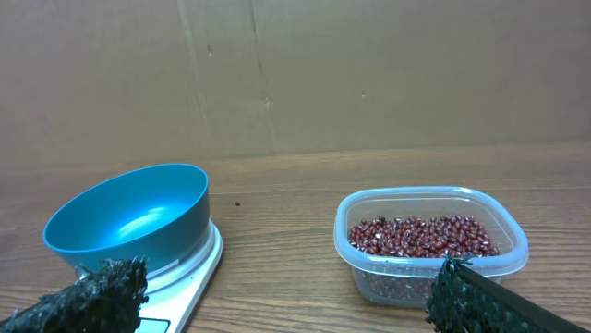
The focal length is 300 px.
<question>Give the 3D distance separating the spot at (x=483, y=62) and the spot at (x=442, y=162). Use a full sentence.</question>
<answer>From the spot at (x=483, y=62) to the spot at (x=442, y=162) it is 18.5 cm.</answer>
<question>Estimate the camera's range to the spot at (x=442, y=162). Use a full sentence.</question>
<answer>Judging by eye, the spot at (x=442, y=162) is 51.9 cm from the camera.</answer>
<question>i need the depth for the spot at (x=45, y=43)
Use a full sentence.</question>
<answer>Judging by eye, the spot at (x=45, y=43) is 62.2 cm from the camera.</answer>
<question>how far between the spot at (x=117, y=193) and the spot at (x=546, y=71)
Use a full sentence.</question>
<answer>The actual distance between the spot at (x=117, y=193) and the spot at (x=546, y=71) is close to 69.3 cm.</answer>
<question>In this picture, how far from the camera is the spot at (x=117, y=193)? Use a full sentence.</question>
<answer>The z-distance from the camera to the spot at (x=117, y=193) is 38.6 cm.</answer>
